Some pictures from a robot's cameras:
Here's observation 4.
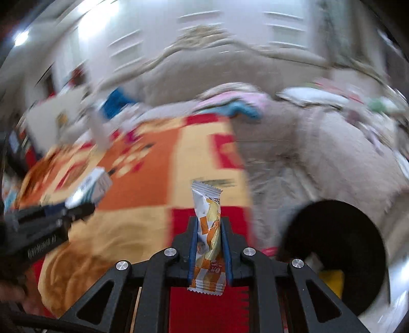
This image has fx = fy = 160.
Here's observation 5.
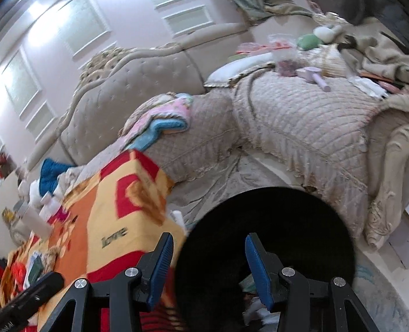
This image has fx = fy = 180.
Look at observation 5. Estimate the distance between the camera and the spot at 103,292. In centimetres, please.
The spot at 103,292 sits about 5.4 centimeters away.
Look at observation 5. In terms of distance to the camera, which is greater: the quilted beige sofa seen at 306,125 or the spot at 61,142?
Farther: the spot at 61,142
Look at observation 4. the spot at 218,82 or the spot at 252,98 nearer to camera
Pretty sure it's the spot at 252,98.
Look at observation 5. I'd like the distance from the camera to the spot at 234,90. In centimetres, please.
It's 109.6 centimeters away.
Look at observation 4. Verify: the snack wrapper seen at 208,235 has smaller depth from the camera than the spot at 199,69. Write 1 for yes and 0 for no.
1
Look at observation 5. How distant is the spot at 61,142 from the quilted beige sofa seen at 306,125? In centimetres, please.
Roughly 206.3 centimeters in a straight line.
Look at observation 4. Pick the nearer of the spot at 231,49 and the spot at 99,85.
Closer: the spot at 231,49
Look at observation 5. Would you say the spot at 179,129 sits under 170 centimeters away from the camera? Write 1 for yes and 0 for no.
1
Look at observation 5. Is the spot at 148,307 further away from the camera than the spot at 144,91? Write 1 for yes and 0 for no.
0
